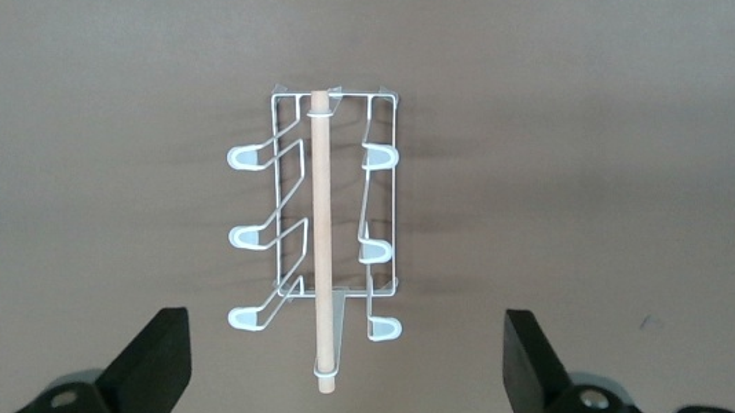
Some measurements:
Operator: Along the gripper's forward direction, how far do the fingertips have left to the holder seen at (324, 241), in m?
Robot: 0.257 metres ahead.
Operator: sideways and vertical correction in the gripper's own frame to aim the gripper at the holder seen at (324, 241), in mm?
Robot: Go 34 millimetres left and 41 millimetres down.
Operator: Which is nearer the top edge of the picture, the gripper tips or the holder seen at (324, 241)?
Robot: The holder seen at (324, 241) is nearer the top of the picture than the gripper tips.
